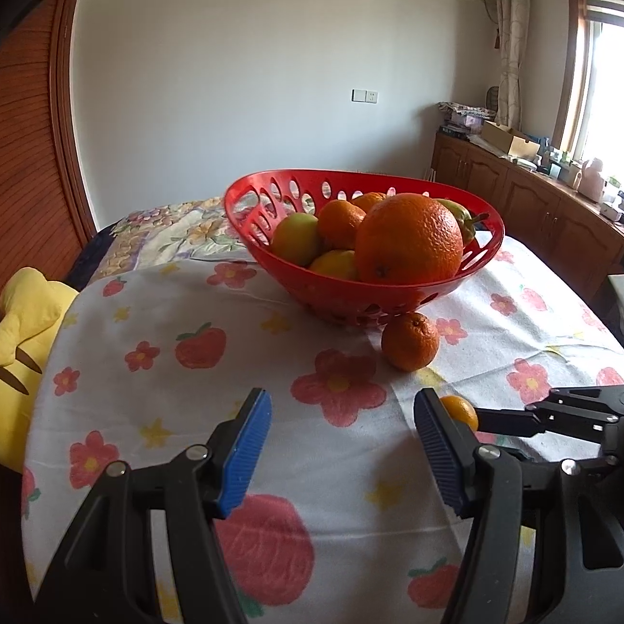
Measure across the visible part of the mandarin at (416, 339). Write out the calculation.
Actual span: about 4.6 cm
Endpoints: (381, 351), (438, 333)
Span in pixels = sqrt((438 - 381)^2 + (351 - 333)^2) = 60 px
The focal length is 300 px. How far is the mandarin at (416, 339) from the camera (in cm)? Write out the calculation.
Distance = focal length * actual span / span in pixels = 300 * 4.6 / 60 = 23.0 cm
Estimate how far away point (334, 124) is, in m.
1.635
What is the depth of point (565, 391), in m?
0.164
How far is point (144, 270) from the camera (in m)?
0.306
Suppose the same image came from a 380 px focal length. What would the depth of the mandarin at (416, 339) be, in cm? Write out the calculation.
Distance = focal length * actual span / span in pixels = 380 * 4.6 / 60 = 29.1 cm
